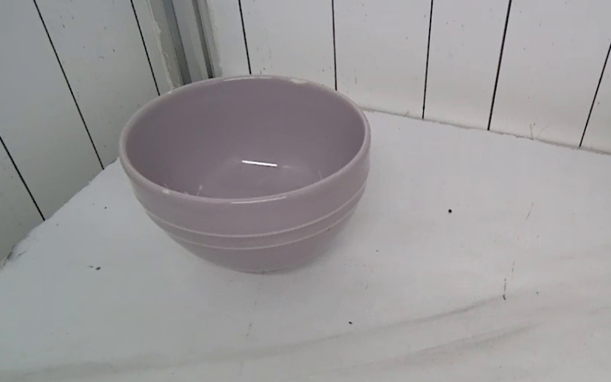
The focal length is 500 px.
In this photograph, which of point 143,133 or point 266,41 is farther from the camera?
point 266,41

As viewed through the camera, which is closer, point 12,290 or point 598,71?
point 12,290

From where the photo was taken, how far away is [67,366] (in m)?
0.230

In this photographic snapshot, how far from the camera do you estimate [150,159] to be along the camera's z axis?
0.865ft

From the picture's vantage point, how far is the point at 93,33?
1.332ft

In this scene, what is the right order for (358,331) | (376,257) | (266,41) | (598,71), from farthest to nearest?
(266,41)
(598,71)
(376,257)
(358,331)

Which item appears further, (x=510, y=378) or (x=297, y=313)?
(x=297, y=313)

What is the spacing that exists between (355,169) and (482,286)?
0.289ft

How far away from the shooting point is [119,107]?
428 millimetres

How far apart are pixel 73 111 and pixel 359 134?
0.219m

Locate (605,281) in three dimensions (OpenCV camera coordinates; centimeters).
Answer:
(16.2, 4.4, 24.1)

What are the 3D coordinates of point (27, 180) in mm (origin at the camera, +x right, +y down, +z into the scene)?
(-163, 0, 357)

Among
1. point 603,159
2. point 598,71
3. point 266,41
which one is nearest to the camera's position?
point 603,159

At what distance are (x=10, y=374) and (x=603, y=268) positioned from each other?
286 mm

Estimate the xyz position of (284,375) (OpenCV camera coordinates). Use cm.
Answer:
(-0.8, 7.5, 21.4)

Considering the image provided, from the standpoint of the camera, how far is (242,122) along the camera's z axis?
0.301 metres

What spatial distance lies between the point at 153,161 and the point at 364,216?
0.111 metres

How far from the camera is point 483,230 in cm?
27.9

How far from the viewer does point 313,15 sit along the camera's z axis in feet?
1.438

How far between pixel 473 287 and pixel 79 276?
196 mm

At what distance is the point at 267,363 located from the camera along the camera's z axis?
221mm

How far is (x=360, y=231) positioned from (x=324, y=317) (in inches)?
2.45

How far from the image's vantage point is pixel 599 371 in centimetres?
19.8
